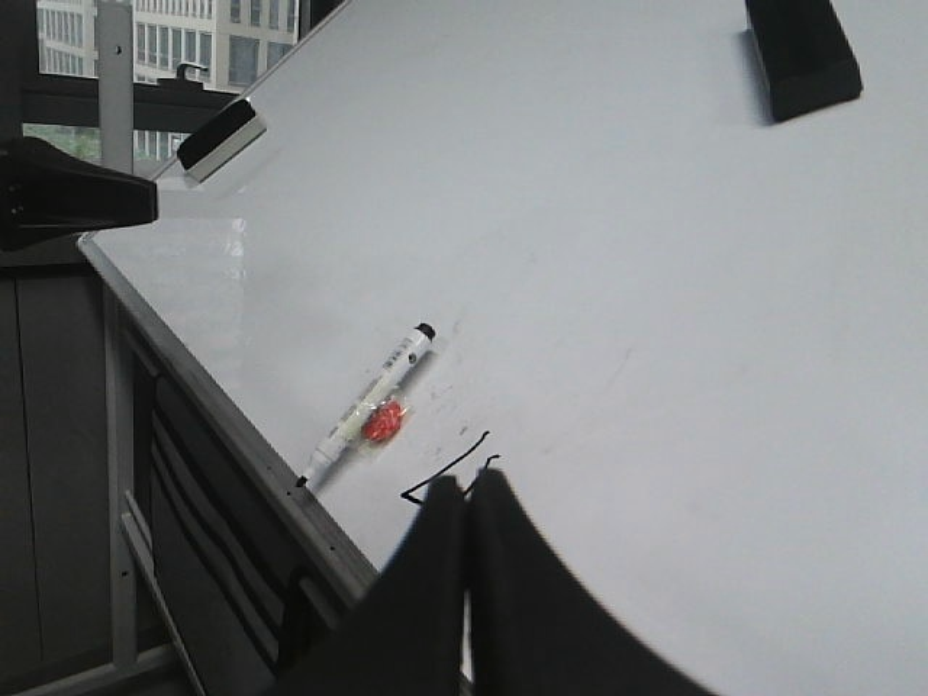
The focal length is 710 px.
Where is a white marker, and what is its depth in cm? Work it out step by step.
Position in the image: (416, 344)
Edge pixels: (300, 485), (430, 327)
Size in pixels = sqrt((430 - 300)^2 + (485 - 327)^2) = 205 px
True size: about 12.6 cm
Distance from the camera = focal length * true size / size in pixels = 710 * 12.6 / 205 = 43.6 cm
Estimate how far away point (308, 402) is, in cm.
50.5
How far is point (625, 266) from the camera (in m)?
0.445
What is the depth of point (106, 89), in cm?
83.9
